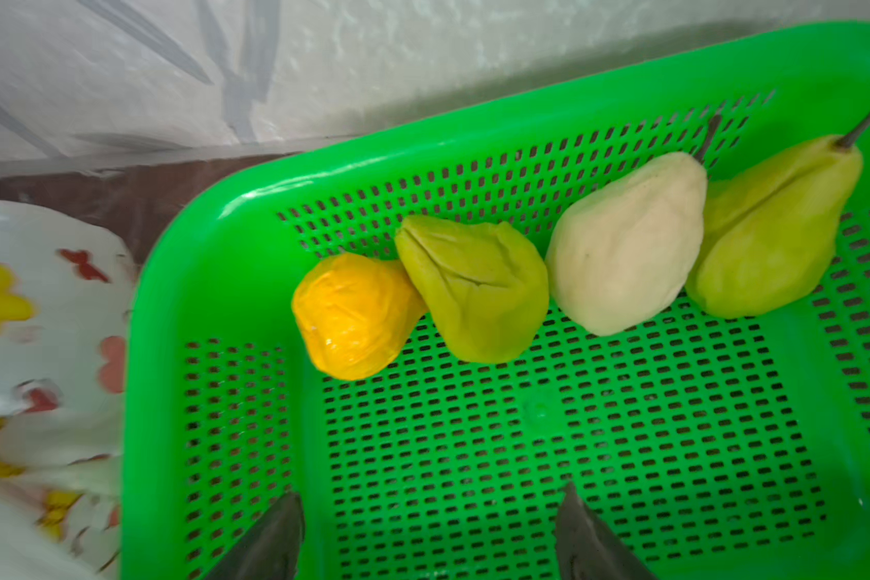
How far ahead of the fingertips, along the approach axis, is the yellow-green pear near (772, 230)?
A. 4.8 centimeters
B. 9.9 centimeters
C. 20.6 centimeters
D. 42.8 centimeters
B

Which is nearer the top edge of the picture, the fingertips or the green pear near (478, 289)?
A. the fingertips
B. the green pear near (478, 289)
B

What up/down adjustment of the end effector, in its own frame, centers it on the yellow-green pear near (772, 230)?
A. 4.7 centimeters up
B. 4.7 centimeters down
A

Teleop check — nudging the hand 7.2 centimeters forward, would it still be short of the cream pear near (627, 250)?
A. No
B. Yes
B

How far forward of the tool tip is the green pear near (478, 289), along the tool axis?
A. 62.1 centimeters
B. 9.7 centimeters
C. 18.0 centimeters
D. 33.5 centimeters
B

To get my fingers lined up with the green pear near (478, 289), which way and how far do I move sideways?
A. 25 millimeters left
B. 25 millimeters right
B

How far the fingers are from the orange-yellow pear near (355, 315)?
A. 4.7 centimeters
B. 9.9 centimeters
B

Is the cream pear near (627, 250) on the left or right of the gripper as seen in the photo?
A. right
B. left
A

